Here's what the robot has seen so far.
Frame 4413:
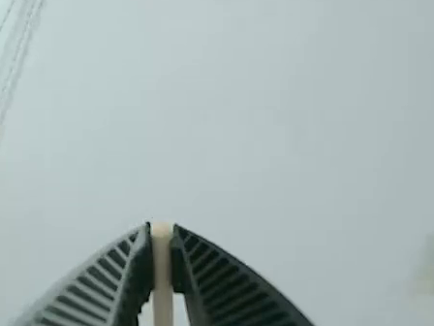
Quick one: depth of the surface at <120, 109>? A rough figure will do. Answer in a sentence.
Its depth is about 510 millimeters.
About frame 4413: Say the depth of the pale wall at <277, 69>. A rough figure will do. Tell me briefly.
Somewhere near 501 millimeters.
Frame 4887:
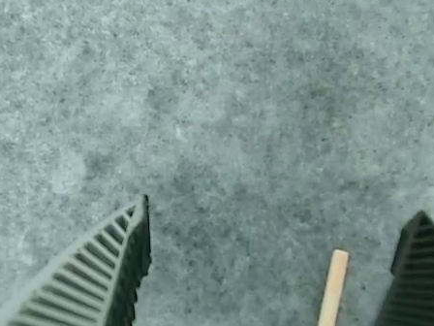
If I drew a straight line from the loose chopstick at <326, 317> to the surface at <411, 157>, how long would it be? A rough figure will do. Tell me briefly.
Somewhere around 66 millimeters.
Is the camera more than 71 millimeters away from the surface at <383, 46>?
Yes.
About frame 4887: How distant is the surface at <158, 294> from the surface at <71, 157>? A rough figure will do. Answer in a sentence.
That's roughly 55 millimeters.
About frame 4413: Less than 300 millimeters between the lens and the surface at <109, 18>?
No.
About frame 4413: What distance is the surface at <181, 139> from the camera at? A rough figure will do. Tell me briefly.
Somewhere near 504 millimeters.
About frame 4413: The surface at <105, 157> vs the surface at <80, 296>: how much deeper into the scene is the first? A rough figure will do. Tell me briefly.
Roughly 416 millimeters.
